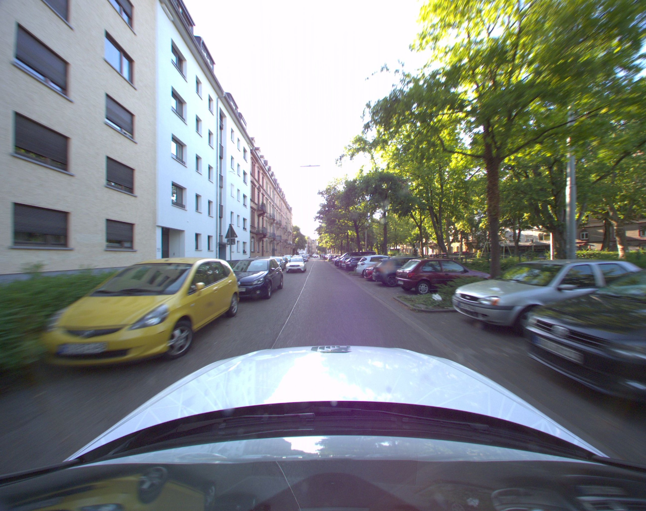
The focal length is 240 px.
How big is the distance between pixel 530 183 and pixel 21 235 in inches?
885

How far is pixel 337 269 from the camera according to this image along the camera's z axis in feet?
91.6

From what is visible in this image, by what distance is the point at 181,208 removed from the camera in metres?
16.7

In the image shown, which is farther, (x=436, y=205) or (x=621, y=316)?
(x=436, y=205)

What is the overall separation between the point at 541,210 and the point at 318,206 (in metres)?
23.5

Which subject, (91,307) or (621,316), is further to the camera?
(91,307)

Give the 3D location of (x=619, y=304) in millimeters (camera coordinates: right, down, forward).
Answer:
(3266, 554, 2700)

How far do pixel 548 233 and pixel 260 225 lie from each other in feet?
115

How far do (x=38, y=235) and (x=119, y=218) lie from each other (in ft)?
8.44

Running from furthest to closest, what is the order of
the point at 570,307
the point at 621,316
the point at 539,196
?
the point at 539,196 > the point at 570,307 > the point at 621,316

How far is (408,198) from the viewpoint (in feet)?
57.9

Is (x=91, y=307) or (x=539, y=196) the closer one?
(x=91, y=307)

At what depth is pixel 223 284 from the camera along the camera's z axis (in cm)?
551

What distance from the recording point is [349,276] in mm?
18319

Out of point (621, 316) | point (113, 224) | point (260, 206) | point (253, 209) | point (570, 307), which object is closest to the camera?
point (621, 316)

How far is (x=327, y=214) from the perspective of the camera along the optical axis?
3378 centimetres

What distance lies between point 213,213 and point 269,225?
83.4 feet

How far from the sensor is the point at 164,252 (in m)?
16.4

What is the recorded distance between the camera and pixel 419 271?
30.4 ft

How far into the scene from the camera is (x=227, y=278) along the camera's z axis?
5955mm

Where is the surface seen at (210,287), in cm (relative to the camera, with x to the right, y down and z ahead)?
(-235, 67, 486)

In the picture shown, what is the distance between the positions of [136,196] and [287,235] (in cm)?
6268

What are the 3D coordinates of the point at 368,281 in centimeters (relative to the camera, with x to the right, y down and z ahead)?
(243, 163, 1432)
